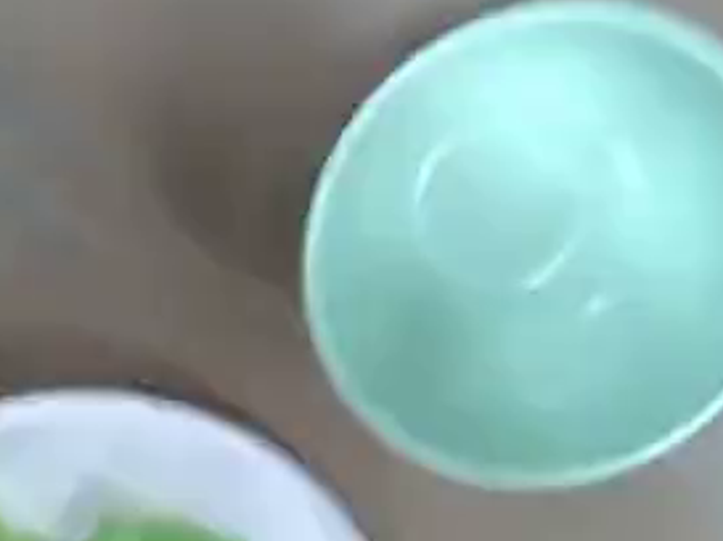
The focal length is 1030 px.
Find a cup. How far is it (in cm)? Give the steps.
Pixel: (554, 240)
Edge pixels: (556, 1), (556, 489)
Size in the image = 489 - 1 = 488 px
Real size ≈ 12.2 cm
Distance = focal length · real size / size in the image = 1030 · 12.2 / 488 = 25.8 cm
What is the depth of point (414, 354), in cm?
28.1
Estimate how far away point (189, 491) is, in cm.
31.5
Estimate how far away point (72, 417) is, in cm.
30.0
